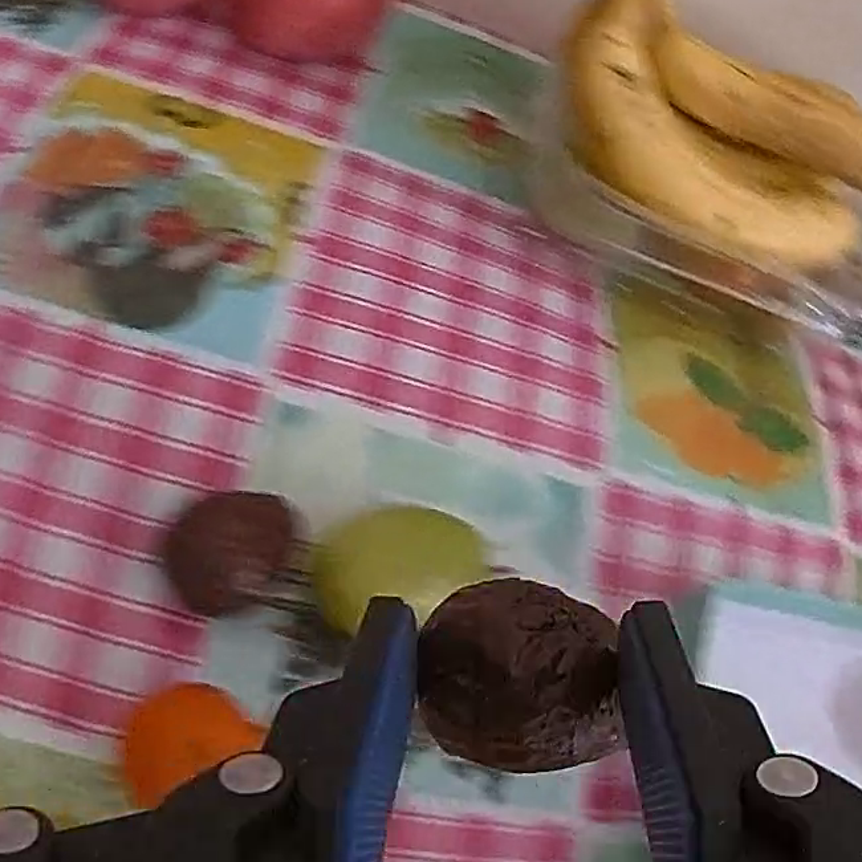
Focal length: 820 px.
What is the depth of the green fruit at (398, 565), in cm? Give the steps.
Real size ≈ 4.8 cm
Edges: (311, 580), (485, 551)
Size in pixels = sqrt((485 - 311)^2 + (580 - 551)^2) = 176 px
Depth = focal length * real size / size in pixels = 820 * 4.8 / 176 = 22.4 cm
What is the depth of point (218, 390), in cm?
23.4
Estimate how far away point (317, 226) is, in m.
0.277
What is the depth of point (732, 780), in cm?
7.3
